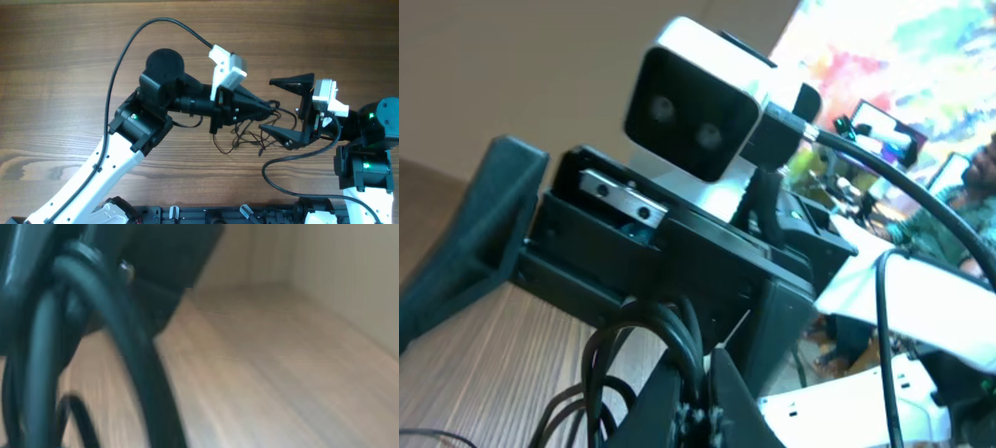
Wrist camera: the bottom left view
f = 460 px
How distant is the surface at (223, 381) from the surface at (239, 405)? 6.7 cm
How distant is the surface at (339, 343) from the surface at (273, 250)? 32.2 cm
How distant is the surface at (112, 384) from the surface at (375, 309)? 50.9 cm
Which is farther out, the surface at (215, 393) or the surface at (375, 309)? The surface at (375, 309)
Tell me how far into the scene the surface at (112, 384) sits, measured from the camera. 76.5 cm
